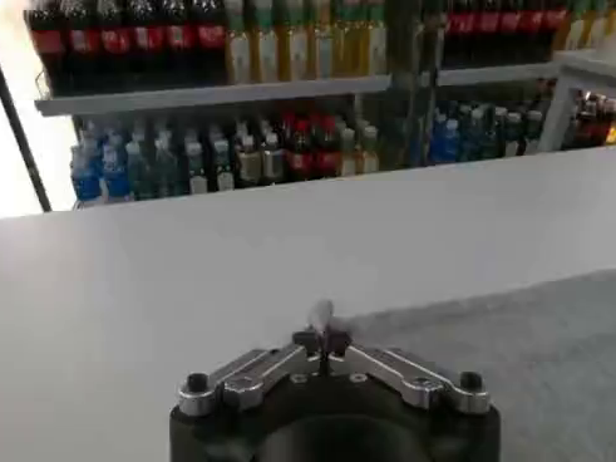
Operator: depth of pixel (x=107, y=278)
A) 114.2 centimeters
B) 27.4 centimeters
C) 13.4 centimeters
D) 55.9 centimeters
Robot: B) 27.4 centimeters
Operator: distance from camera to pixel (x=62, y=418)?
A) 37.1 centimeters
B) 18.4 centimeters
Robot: B) 18.4 centimeters
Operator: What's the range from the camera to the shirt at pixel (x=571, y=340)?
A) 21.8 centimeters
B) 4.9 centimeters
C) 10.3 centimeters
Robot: A) 21.8 centimeters
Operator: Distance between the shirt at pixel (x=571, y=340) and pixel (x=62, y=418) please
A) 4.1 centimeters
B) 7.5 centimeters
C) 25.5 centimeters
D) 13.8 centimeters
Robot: C) 25.5 centimeters
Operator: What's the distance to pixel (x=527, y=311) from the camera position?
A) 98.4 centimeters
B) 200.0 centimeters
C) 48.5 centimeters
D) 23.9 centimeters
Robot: D) 23.9 centimeters
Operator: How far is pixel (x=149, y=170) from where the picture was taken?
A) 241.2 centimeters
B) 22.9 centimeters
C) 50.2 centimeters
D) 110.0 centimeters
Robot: D) 110.0 centimeters
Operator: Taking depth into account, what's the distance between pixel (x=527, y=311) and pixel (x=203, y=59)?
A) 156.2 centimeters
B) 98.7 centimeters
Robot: B) 98.7 centimeters
